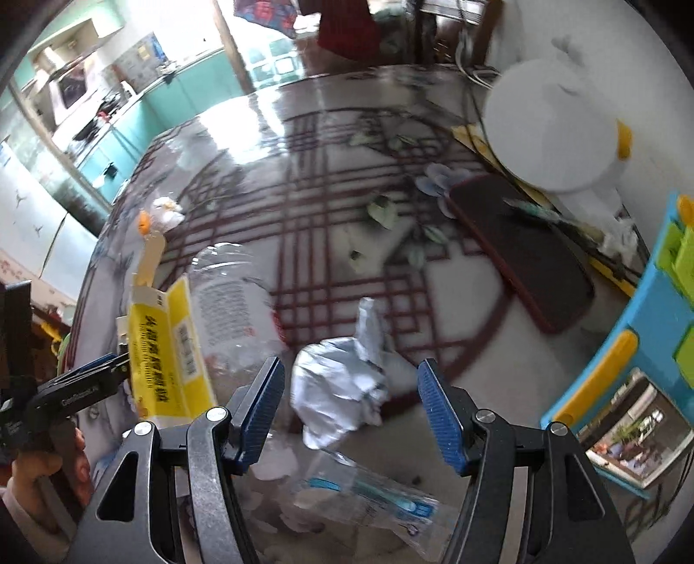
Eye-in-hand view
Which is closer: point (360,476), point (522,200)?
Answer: point (360,476)
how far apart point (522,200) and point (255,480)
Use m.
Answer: 0.350 meters
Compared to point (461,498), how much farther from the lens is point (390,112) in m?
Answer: 0.190 meters
